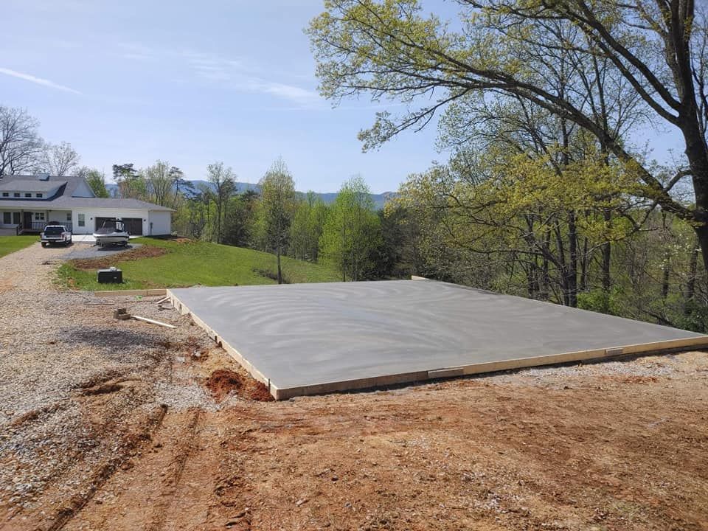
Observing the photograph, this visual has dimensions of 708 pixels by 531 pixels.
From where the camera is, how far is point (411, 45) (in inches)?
361

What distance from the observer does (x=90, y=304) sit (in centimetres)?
959

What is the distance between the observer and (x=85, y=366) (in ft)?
16.3

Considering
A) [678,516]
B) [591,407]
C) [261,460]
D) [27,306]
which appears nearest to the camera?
[678,516]

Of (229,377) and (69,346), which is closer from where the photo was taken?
(229,377)

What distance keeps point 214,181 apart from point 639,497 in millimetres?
42266

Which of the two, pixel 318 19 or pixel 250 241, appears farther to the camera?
pixel 250 241

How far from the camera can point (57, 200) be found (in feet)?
106

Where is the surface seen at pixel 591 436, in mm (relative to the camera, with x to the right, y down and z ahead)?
(1854, 1335, 3582)

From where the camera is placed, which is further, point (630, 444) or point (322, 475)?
point (630, 444)

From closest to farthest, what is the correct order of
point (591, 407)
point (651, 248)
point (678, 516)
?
point (678, 516), point (591, 407), point (651, 248)

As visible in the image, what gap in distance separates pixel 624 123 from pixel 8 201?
36926 millimetres

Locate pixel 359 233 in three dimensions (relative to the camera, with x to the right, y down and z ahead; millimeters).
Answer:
(367, -2126, 30359)

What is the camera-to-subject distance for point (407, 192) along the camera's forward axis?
1260cm

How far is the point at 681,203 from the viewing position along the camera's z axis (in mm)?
9531

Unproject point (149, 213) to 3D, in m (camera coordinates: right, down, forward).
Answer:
(-13.73, -3.49, 30.73)

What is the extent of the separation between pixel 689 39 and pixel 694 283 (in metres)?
6.85

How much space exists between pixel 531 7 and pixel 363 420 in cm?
798

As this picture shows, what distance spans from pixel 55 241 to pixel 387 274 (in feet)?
62.1

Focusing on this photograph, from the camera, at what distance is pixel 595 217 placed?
12641mm

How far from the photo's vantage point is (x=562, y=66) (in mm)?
14000

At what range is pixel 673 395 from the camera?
480 cm

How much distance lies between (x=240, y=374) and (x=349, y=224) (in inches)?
1017
